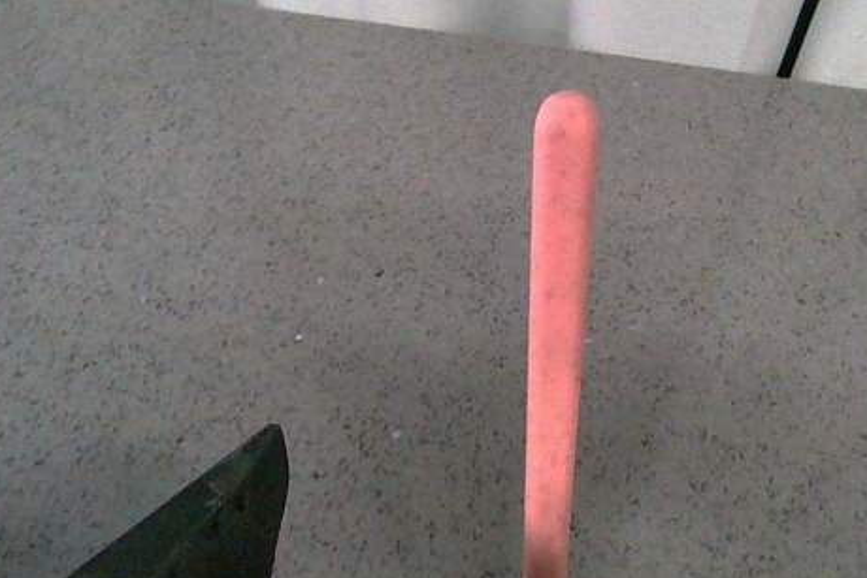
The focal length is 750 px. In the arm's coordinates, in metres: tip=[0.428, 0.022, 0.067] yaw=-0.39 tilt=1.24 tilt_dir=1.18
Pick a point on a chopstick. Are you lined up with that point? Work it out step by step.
Chopstick: pixel (556, 383)
Spot straight below the gripper: (580, 446)
Gap right in the image ≈ -0.004 m
Gap up in the image ≈ 0.001 m
Image right, in the arm's axes = (cos(yaw), sin(yaw)) = (cos(-0.39), sin(-0.39)) = (0.925, -0.380)
Image up, in the arm's axes = (-sin(yaw), cos(yaw)) = (0.380, 0.925)
Move = gap right × image right + gap up × image up = -0.004 × (0.925, -0.380) + 0.001 × (0.380, 0.925) = (-0.003, 0.002) m
Target = tip + move = (0.428, 0.022) + (-0.003, 0.002) = (0.425, 0.024) m
Length of the move = √((-0.003)² + 0.002²) = 0.004 m
Lined up (within 0.02 m)? 0.004 < 0.02, so yes
